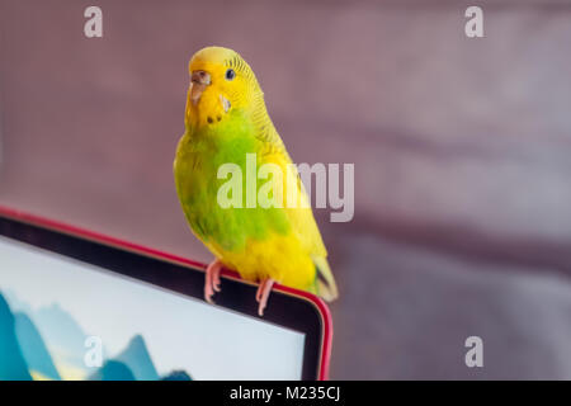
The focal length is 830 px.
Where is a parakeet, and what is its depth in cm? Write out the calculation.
Position in the image: (242, 227)
Endpoints: (197, 52), (281, 283)
Apparent size = sqrt((281 - 197)^2 + (283 - 52)^2) = 246 px
Actual size: about 10.5 cm
Depth = focal length * actual size / apparent size = 830 * 10.5 / 246 = 35.4 cm
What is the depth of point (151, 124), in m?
0.509
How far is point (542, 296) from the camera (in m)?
0.439
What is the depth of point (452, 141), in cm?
45.1
